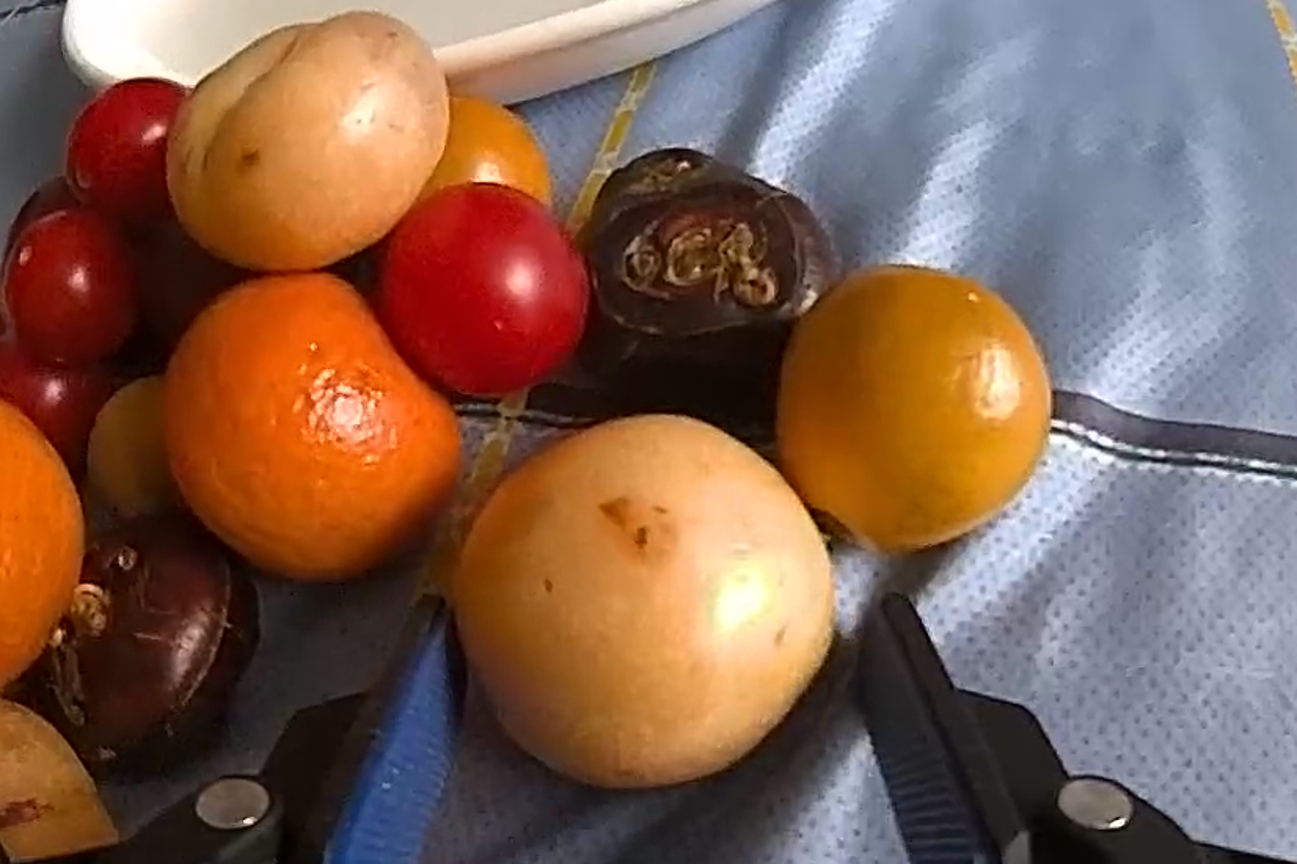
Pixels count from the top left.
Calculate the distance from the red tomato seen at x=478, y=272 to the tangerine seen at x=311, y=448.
Around 3.2 cm

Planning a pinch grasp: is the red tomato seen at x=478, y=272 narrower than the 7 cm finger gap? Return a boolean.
True

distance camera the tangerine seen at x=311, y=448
Around 12.0 cm

